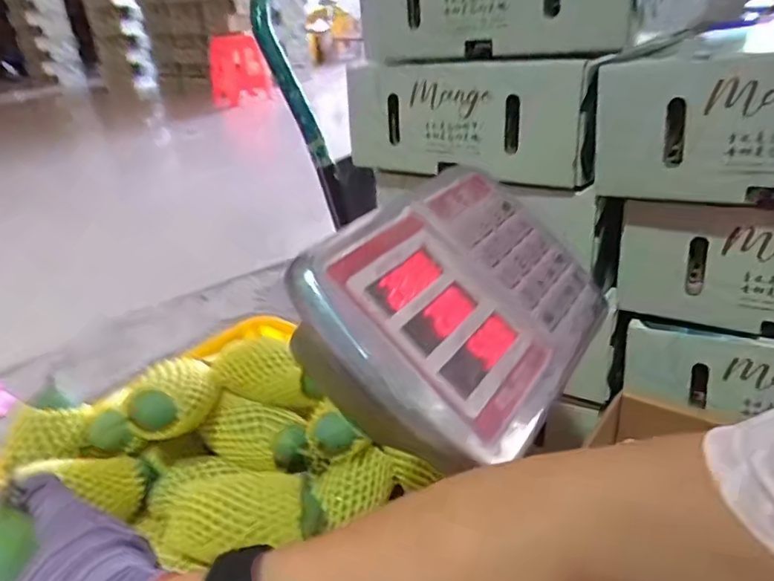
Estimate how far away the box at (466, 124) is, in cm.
63.1
